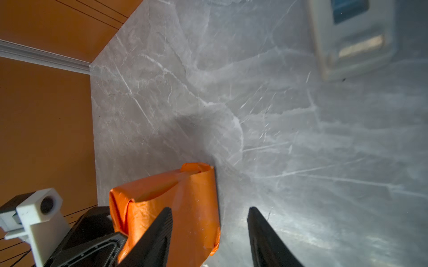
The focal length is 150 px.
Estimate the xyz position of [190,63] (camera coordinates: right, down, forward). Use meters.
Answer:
(-0.038, -0.122, 0.296)

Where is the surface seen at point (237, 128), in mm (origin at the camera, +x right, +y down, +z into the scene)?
(44, 0, 235)

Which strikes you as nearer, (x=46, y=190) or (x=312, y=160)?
(x=312, y=160)

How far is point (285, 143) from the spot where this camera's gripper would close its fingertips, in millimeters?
145

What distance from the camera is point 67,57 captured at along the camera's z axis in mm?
656

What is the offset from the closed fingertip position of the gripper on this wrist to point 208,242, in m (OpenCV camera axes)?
(0.000, 0.110, 0.132)

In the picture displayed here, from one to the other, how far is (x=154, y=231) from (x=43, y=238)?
239 mm

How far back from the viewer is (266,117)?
0.208 metres

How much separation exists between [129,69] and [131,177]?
1.009ft

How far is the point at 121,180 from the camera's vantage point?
0.511 metres

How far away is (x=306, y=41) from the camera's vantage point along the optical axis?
6.97 inches

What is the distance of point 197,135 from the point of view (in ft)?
0.948

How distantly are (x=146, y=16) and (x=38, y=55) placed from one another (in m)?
0.557

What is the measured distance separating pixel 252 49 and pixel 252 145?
13.1cm

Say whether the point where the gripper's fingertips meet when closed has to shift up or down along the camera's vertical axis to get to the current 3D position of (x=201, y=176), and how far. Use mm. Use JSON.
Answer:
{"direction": "down", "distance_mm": 20}

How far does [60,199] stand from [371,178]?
379 mm

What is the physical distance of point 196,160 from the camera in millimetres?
292

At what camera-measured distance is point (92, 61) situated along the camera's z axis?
2.339ft

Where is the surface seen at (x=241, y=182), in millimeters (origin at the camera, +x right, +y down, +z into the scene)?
(51, 77, 233)

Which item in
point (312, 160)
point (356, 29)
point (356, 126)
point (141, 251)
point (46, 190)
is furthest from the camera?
point (46, 190)

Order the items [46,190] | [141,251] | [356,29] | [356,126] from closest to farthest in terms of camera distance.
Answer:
[141,251], [356,29], [356,126], [46,190]

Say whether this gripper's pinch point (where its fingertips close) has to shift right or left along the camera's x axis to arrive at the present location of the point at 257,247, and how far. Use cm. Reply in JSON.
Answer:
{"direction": "right", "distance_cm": 2.6}

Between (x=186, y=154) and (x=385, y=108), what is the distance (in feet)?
0.918

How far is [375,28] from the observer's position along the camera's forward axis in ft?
0.404

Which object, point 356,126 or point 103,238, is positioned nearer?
point 356,126

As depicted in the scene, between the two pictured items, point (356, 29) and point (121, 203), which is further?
point (121, 203)

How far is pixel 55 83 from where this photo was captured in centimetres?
63.8
